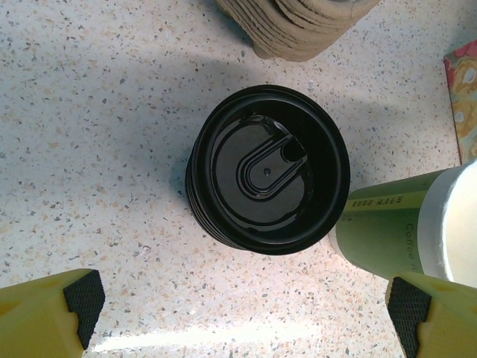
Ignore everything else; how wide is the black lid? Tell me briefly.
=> Around 9 cm, I'd say.
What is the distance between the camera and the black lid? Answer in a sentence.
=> It's about 17 cm away.
